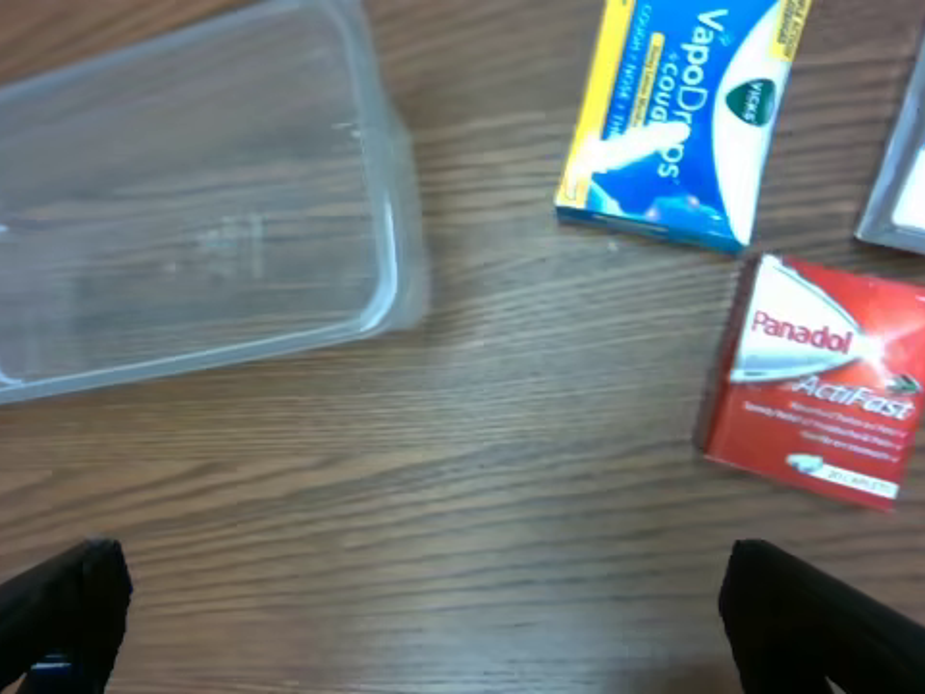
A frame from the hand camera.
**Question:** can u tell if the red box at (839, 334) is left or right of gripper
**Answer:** Right

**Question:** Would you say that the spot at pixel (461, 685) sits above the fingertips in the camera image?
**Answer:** No

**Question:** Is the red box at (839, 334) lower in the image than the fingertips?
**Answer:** No

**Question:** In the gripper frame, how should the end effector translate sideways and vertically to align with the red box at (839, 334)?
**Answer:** 0.165 m right and 0.026 m down

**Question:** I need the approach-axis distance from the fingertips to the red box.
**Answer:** Around 0.152 m

